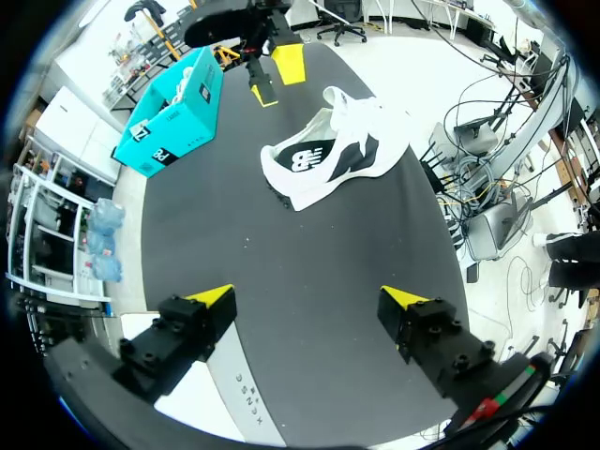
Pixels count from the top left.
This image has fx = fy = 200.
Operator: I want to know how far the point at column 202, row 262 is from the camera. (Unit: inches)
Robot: The point at column 202, row 262 is at a depth of 14.0 inches.
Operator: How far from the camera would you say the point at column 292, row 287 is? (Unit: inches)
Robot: The point at column 292, row 287 lies at roughly 12.2 inches from the camera.
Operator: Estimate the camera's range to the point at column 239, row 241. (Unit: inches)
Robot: The distance from the camera to the point at column 239, row 241 is 13.8 inches.
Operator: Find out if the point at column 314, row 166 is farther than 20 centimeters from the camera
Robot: yes
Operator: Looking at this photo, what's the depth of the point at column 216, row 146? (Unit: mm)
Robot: Relative to the camera, the point at column 216, row 146 sits at a depth of 435 millimeters.
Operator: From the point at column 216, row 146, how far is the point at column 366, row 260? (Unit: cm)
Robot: Going straight from the point at column 216, row 146 to the point at column 366, row 260 covers 42.5 centimeters.
